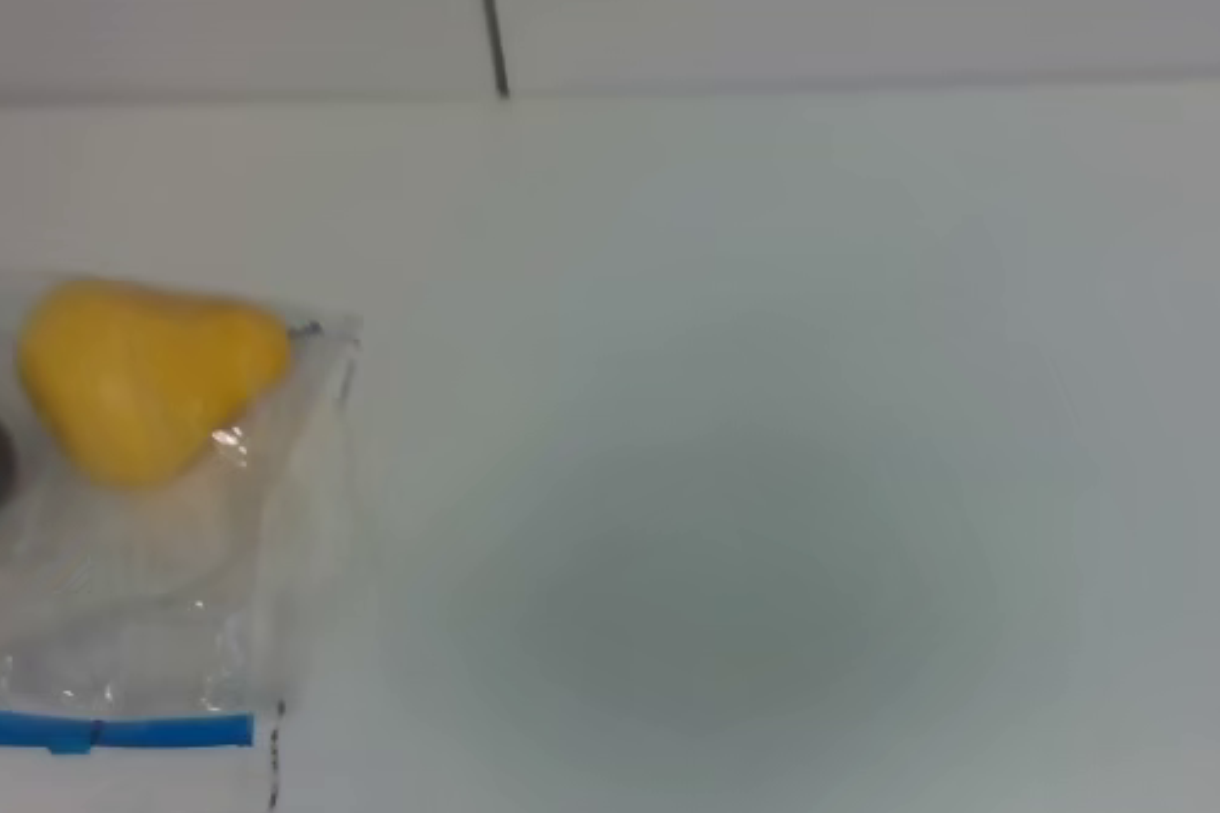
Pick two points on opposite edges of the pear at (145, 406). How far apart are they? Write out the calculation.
Real size: about 6.8 cm
Opposite edges: (133, 487), (163, 289)
Size in pixels = sqrt((163 - 133)^2 + (487 - 289)^2) = 200 px
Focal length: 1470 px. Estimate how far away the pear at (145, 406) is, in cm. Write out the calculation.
Depth = focal length * real size / size in pixels = 1470 * 6.8 / 200 = 50.0 cm
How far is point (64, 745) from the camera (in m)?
0.461
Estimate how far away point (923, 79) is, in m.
0.658
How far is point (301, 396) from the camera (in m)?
0.564
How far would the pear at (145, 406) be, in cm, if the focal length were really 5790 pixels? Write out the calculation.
Depth = focal length * real size / size in pixels = 5790 * 6.8 / 200 = 196.9 cm
